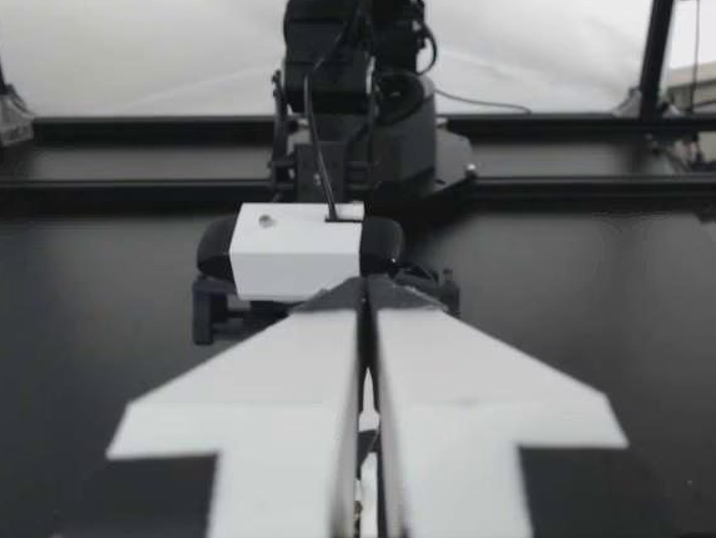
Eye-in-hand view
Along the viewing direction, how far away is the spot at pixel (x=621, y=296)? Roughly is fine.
62 centimeters
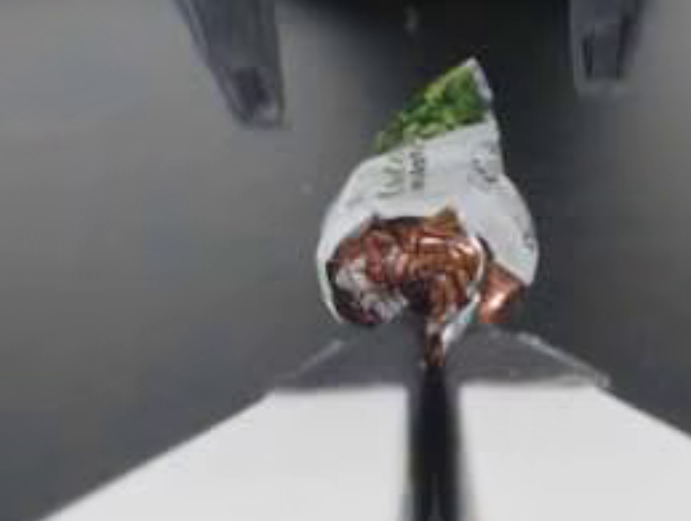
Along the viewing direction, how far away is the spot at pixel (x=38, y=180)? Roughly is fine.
51 centimeters
